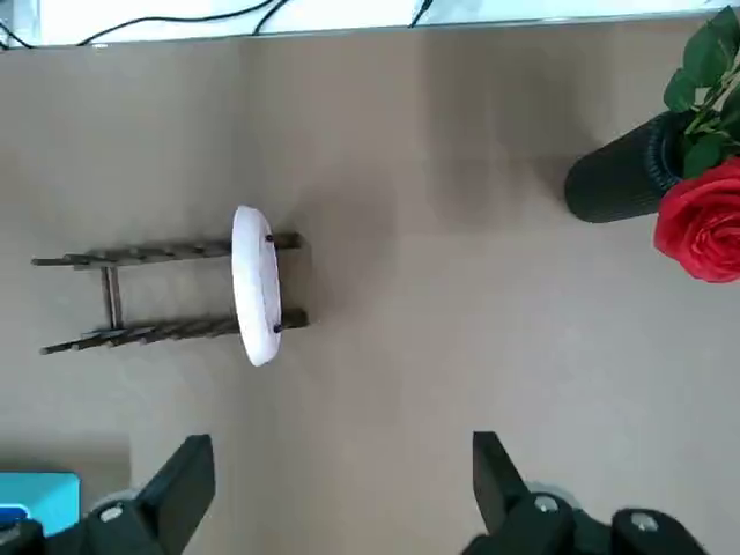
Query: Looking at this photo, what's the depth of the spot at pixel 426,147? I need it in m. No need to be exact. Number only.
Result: 0.61
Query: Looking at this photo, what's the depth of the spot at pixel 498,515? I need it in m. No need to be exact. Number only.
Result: 0.11
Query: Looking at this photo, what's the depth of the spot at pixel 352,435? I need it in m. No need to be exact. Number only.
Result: 0.62
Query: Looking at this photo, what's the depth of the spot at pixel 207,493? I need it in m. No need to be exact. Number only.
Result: 0.13
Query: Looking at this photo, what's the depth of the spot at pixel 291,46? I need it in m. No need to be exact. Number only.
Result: 0.61
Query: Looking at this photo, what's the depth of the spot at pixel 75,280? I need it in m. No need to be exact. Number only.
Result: 0.62
